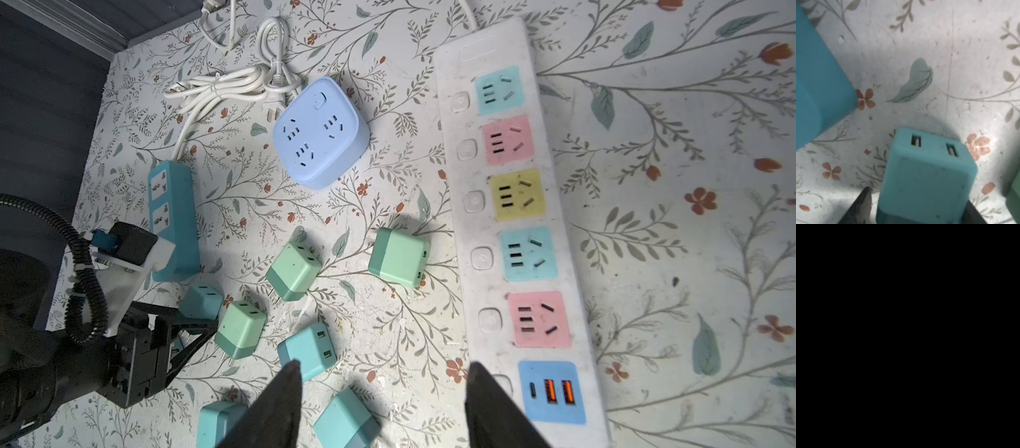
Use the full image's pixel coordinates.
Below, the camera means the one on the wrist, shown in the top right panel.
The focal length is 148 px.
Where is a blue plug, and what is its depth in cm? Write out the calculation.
Location: (925, 179)
Opposite edges: (883, 175), (968, 197)
Size in pixels = √((968 − 883)² + (197 − 175)²) = 88 px
Physical size ≈ 3.9 cm
Distance from the camera = focal length × physical size ÷ size in pixels = 148 × 3.9 ÷ 88 = 6.6 cm
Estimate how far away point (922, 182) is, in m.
0.064
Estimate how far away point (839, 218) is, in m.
0.112
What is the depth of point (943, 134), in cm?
8.5
